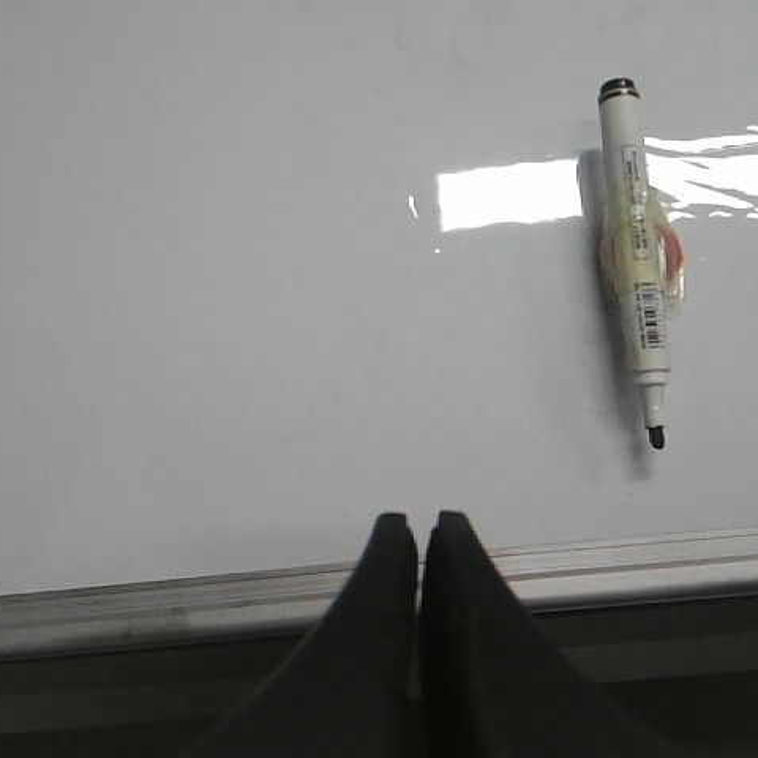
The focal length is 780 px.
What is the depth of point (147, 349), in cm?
29.7
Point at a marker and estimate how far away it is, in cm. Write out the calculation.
Position in the image: (634, 256)
Opposite edges: (633, 84), (640, 393)
Apparent span = sqrt((640 - 633)**2 + (393 - 84)**2) = 309 px
Physical span ~ 11.8 cm
Distance from the camera = focal length * physical span / apparent span = 780 * 11.8 / 309 = 29.8 cm
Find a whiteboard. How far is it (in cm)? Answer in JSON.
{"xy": [255, 288], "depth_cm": 30.4}
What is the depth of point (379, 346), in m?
0.296
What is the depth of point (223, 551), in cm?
27.4
